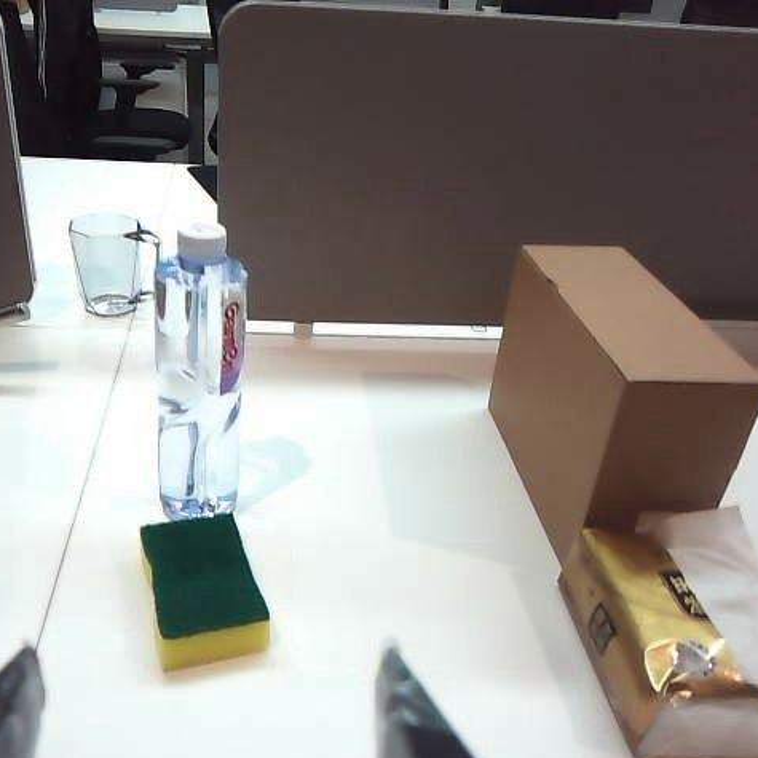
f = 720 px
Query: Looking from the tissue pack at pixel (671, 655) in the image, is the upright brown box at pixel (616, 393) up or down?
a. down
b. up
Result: b.
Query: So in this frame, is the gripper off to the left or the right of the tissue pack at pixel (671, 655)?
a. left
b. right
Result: a.
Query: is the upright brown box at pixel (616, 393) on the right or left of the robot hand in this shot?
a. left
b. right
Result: b.
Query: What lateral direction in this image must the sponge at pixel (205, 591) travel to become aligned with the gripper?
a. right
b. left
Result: a.
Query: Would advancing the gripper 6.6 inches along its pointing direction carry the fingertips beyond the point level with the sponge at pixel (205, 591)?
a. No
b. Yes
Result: a.
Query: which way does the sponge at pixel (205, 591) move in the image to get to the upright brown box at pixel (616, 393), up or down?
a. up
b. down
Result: a.
